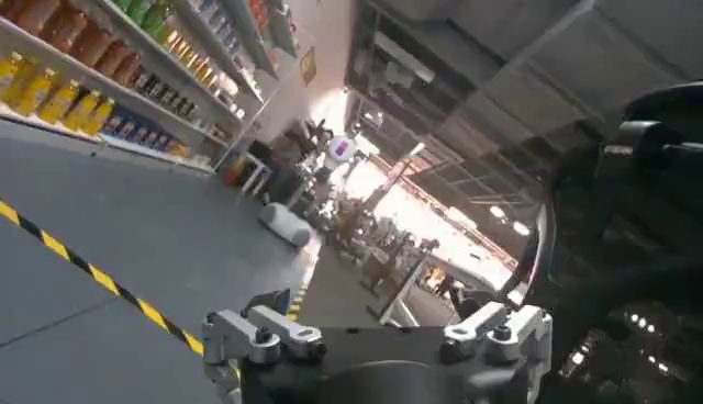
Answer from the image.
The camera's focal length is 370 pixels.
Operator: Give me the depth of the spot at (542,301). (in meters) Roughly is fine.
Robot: 0.68
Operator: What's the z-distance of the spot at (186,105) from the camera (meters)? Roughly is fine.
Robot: 3.26
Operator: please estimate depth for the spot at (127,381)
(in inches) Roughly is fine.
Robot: 34
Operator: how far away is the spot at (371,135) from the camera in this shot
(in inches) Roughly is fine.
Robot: 257
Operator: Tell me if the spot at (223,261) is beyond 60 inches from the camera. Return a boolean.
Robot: true
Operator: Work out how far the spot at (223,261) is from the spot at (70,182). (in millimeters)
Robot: 853
